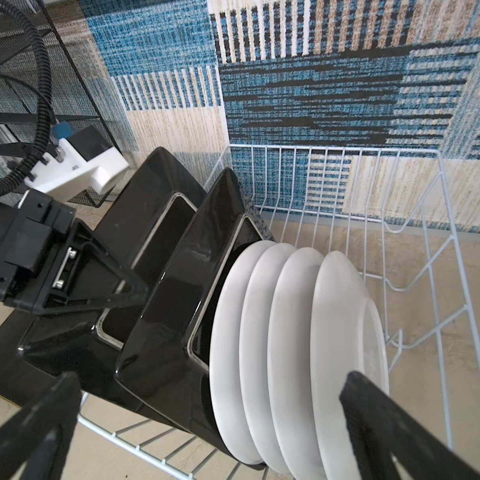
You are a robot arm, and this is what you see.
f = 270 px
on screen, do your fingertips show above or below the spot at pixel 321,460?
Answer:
above
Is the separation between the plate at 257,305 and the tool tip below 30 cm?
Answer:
yes
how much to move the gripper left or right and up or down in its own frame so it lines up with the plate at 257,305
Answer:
right 3.6 cm, then down 5.6 cm
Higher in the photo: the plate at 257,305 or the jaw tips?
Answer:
the plate at 257,305
